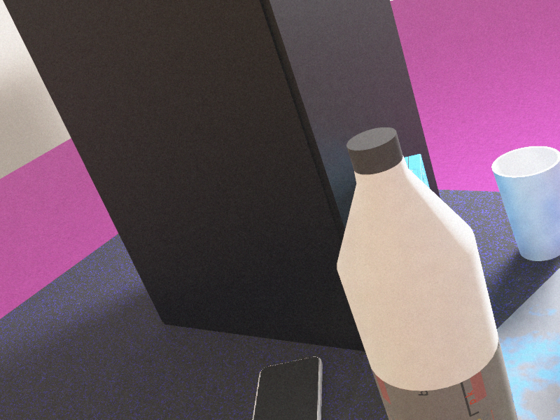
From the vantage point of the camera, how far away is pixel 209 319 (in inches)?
33.22

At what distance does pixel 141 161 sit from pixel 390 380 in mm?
418

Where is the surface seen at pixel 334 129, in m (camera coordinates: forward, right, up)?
(0.634, 0.052, 0.075)

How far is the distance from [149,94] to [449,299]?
0.407m

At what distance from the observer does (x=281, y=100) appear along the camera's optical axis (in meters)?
0.599

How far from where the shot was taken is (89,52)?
0.697 meters

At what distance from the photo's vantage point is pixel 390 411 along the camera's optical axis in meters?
0.459

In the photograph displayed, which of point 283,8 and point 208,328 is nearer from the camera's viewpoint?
point 283,8

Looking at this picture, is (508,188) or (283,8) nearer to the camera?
(283,8)

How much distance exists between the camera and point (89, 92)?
730 millimetres

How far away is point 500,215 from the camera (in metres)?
0.870

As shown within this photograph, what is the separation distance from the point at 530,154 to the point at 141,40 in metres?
0.442

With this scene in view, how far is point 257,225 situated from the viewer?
704 mm

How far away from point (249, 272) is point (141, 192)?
0.157m

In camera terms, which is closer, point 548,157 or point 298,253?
point 298,253

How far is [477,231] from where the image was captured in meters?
0.856

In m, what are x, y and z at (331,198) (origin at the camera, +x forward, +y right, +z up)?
(0.635, 0.048, 0.011)
